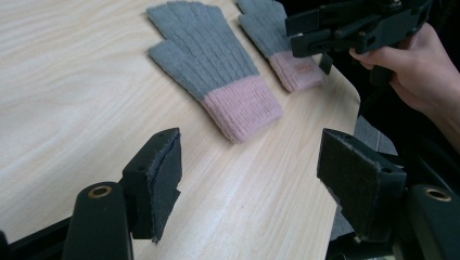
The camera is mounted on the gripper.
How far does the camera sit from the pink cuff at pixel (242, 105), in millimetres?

214 millimetres.

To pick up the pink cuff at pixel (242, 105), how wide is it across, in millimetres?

50 millimetres.

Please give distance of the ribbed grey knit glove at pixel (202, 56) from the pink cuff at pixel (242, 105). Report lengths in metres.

0.062 metres.

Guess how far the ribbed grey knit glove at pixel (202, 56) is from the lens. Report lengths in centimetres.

22.5 centimetres.

